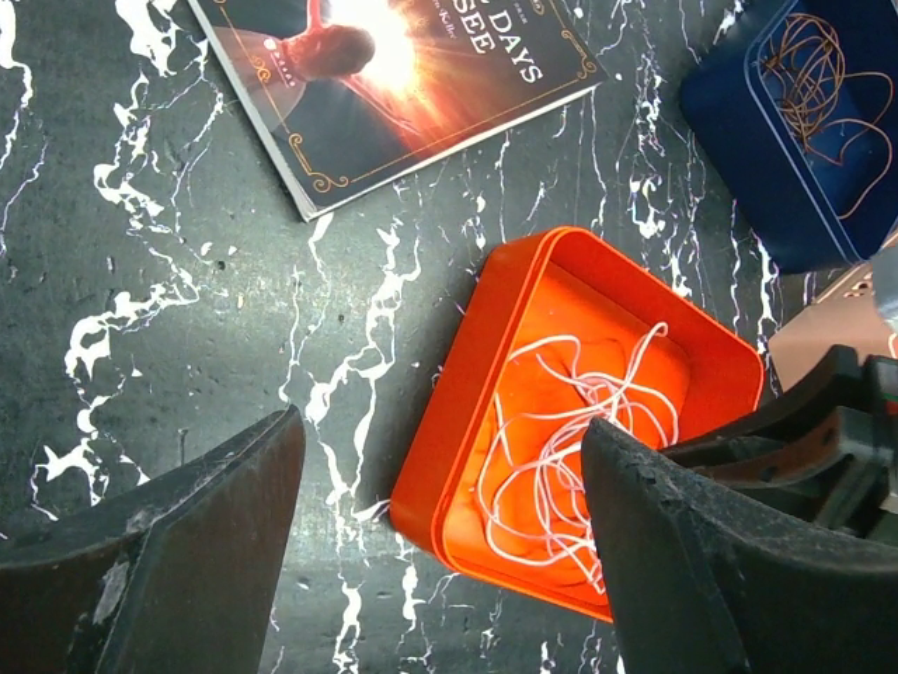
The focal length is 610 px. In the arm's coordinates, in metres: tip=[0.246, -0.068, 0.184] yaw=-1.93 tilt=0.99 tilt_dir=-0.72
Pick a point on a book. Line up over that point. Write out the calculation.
Book: pixel (376, 83)
Spot straight below the gripper: (274, 385)
Gap right in the image: about 0.046 m
Gap up in the image: about 0.156 m
Image right, in the arm's axes = (cos(yaw), sin(yaw)) = (cos(-1.93), sin(-1.93)) = (-0.352, -0.936)
Image up, in the arm's axes = (-sin(yaw), cos(yaw)) = (0.936, -0.352)
Move = gap right * image right + gap up * image up = 0.046 * (-0.352, -0.936) + 0.156 * (0.936, -0.352) = (0.130, -0.098) m
Goal = tip + move = (0.246, -0.068) + (0.130, -0.098) = (0.376, -0.166) m
Distance to move = sqrt(0.130^2 + (-0.098)^2) = 0.163 m
Already lined up (within 0.02 m)? 0.163 >= 0.02, so no
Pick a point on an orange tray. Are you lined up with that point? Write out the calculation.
Orange tray: pixel (563, 287)
Spot straight below the gripper: (274, 385)
Gap right in the image: about 0.176 m
Gap up in the image: about 0.060 m
Image right, in the arm's axes = (cos(yaw), sin(yaw)) = (cos(-1.93), sin(-1.93)) = (-0.352, -0.936)
Image up, in the arm's axes = (-sin(yaw), cos(yaw)) = (0.936, -0.352)
Move = gap right * image right + gap up * image up = 0.176 * (-0.352, -0.936) + 0.060 * (0.936, -0.352) = (-0.006, -0.186) m
Goal = tip + move = (0.246, -0.068) + (-0.006, -0.186) = (0.240, -0.254) m
Distance to move = sqrt((-0.006)^2 + (-0.186)^2) = 0.186 m
Lined up (within 0.02 m)? 0.186 >= 0.02, so no
